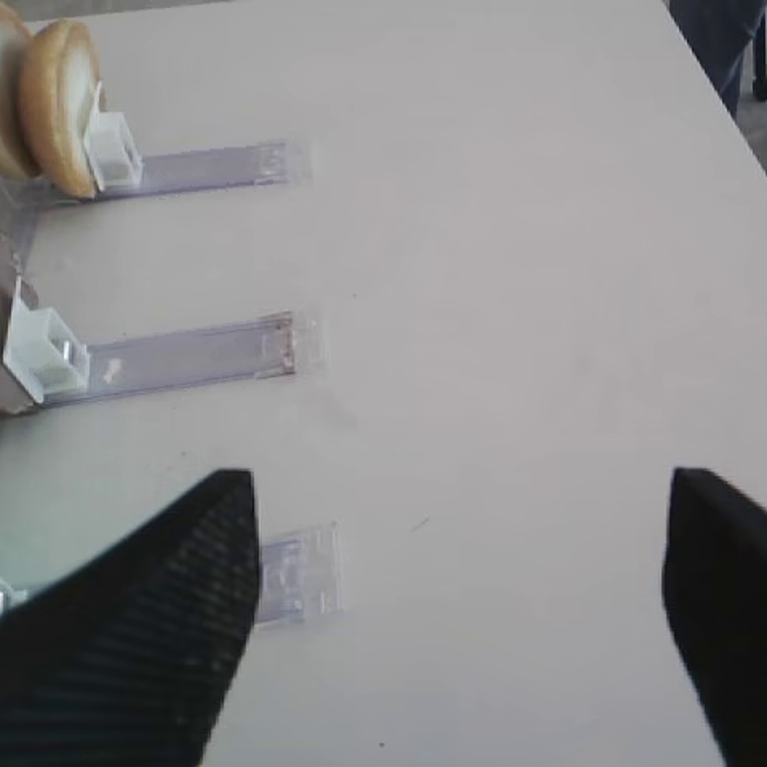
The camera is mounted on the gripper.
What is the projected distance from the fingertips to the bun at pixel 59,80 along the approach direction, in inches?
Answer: 13 inches.
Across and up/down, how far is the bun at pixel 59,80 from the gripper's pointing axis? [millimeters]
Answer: Left 209 millimeters, up 52 millimeters.
